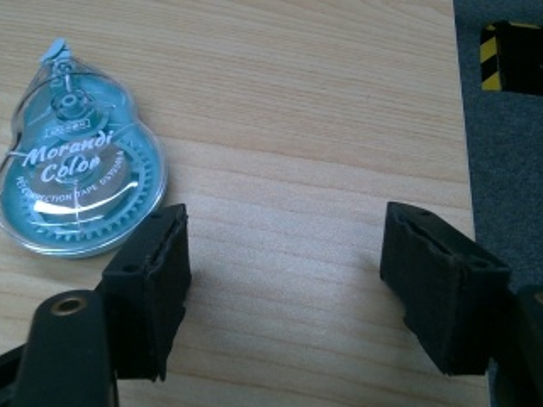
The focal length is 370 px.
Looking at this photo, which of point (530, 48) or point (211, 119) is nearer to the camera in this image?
point (211, 119)

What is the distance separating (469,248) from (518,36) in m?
1.499

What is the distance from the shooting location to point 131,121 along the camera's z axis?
124 mm

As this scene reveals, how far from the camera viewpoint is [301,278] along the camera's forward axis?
0.359 feet

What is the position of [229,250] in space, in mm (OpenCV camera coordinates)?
(-13, 14, 113)

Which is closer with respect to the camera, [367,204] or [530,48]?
[367,204]

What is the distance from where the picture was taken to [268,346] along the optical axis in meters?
0.099

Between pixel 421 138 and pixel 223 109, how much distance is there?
75 millimetres

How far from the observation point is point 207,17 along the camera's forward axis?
17.4cm

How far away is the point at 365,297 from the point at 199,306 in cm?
4.8

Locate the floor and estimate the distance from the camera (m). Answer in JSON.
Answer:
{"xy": [540, 161], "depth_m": 0.992}

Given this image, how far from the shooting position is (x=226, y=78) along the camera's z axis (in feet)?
0.499

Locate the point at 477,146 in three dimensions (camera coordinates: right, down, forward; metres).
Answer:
(0.553, -0.153, 1.015)

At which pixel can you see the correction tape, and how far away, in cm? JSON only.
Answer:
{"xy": [82, 180], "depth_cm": 10.5}

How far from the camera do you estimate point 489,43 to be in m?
1.241

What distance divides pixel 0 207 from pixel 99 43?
92 mm

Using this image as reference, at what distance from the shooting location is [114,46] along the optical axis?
0.161 metres

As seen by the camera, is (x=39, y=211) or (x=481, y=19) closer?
(x=39, y=211)

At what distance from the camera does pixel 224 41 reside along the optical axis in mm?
165
